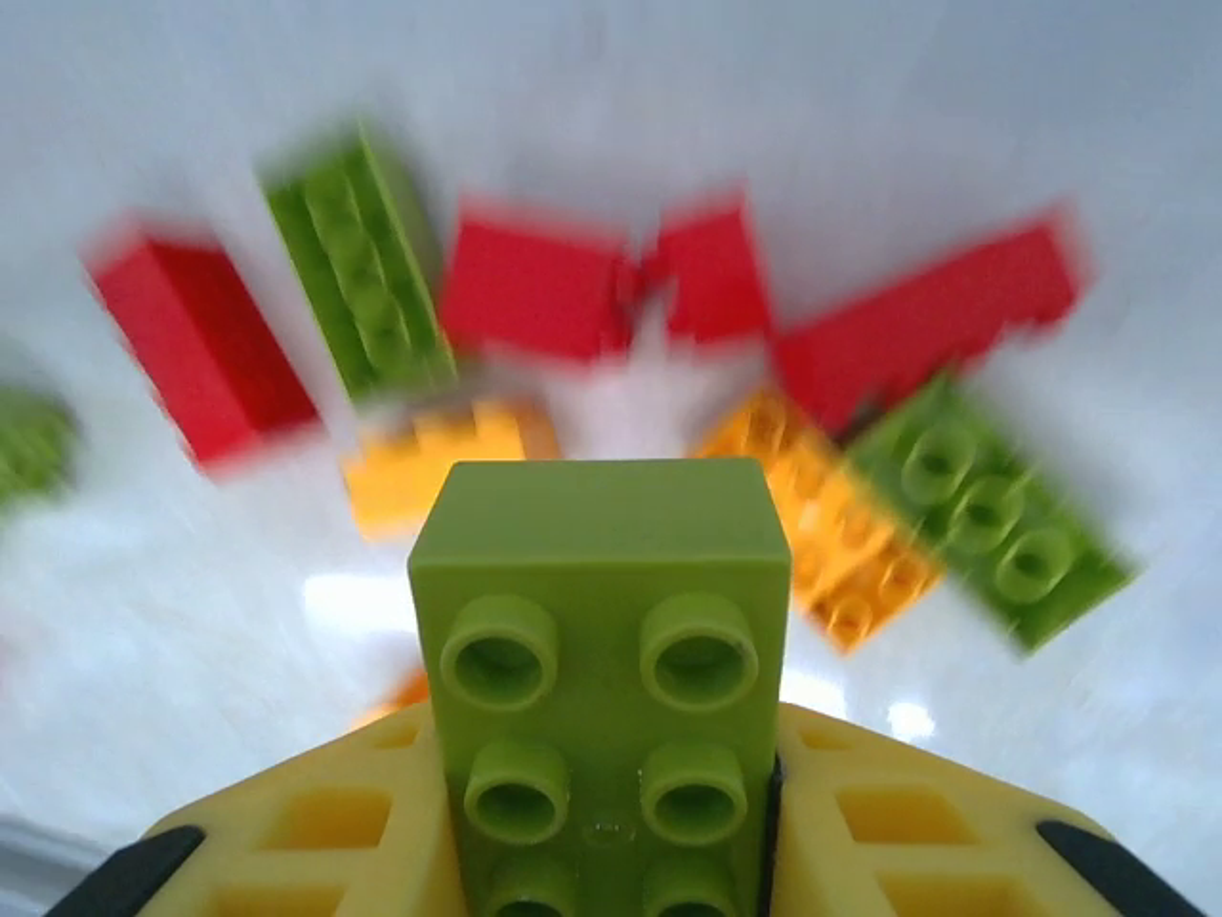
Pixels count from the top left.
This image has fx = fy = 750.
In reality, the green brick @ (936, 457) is 2.9 centimetres wide.
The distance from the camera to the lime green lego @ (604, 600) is 6.3 centimetres.
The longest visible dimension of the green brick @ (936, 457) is 6.4 centimetres.
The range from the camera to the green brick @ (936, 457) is 17.2 centimetres.
